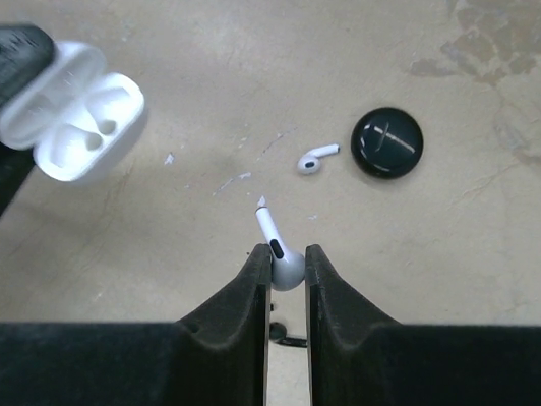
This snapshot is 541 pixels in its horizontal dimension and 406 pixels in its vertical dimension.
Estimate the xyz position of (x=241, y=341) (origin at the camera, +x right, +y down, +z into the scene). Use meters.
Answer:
(-0.004, 0.022, 0.062)

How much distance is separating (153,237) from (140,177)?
0.043 m

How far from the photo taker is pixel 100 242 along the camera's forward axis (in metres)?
0.284

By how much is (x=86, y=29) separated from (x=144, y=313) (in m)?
0.204

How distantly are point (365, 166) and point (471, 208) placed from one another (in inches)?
3.35

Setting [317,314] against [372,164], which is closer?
[317,314]

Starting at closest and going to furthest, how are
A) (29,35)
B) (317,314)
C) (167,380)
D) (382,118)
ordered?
(167,380) → (317,314) → (29,35) → (382,118)

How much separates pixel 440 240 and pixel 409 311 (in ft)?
0.181

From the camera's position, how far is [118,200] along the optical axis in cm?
28.4

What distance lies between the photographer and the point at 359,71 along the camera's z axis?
282mm

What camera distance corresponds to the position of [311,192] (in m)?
0.281

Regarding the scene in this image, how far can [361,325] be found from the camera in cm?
7.5

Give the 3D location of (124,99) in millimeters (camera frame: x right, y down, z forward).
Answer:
(-57, -41, 160)

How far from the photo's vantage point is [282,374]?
277mm

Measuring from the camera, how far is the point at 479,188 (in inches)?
10.92

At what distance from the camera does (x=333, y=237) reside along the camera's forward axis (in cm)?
27.9

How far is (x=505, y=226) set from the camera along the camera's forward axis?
0.276m

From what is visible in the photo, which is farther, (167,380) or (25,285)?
(25,285)

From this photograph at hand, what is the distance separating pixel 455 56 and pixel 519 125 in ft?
0.224

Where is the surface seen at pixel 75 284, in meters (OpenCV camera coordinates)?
(-0.136, 0.057, 0.283)

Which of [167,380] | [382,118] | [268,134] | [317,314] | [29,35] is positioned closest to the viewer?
[167,380]

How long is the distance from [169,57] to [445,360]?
0.959ft

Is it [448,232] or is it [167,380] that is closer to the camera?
[167,380]
